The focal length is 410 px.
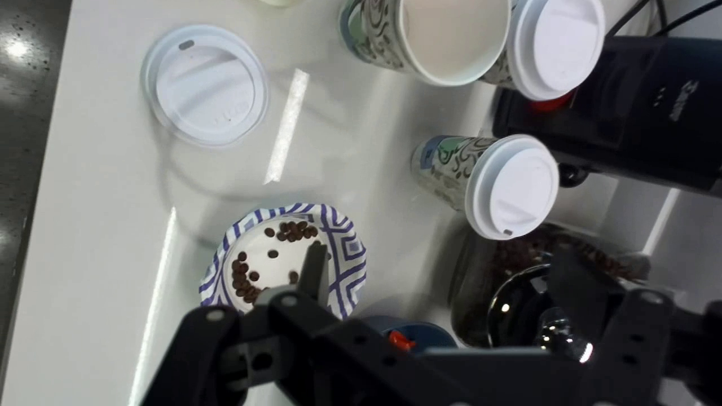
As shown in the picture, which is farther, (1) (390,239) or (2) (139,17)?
(1) (390,239)

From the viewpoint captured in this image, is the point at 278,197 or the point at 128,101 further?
the point at 278,197

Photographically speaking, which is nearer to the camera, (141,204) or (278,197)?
(141,204)

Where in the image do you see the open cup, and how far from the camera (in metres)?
(428,39), 0.293 metres

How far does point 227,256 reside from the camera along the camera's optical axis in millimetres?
364

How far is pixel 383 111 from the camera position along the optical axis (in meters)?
0.403

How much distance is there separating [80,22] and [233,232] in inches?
6.97

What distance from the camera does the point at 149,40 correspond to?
0.300m

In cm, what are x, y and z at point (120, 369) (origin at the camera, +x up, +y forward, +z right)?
(-14.3, 36.2, -21.3)

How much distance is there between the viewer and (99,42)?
28.7 centimetres

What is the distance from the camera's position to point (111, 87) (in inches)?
11.73

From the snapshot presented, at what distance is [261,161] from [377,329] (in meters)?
0.198

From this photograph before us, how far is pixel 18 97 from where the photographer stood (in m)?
0.957

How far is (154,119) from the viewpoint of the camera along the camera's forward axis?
317 millimetres

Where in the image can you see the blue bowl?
(434, 334)

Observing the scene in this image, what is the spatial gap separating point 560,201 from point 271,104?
40.2 centimetres

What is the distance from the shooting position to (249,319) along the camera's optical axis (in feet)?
0.378

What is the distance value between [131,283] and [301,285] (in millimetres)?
281

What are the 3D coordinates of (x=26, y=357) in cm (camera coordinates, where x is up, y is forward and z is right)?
(-11.9, 32.6, -26.5)
